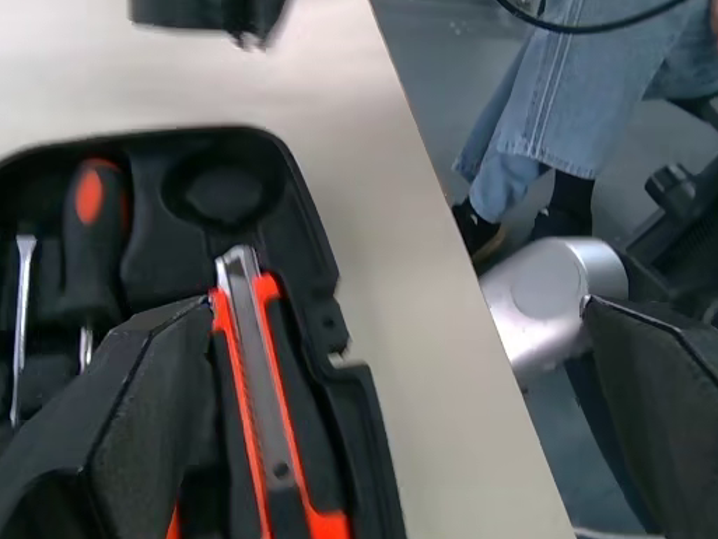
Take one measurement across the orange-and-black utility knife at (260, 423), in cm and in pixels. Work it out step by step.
Physical size ~ 3.3 cm
Endpoints: (224, 427), (321, 419)
Size in pixels = sqrt((321 - 224)**2 + (427 - 419)**2) = 97 px
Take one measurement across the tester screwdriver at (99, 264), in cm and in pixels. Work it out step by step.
Physical size ~ 2.0 cm
Endpoints: (65, 264), (118, 265)
Size in pixels = sqrt((118 - 65)**2 + (265 - 264)**2) = 53 px
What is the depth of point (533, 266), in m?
0.423
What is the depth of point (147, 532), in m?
0.072
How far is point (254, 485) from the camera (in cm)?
17.6
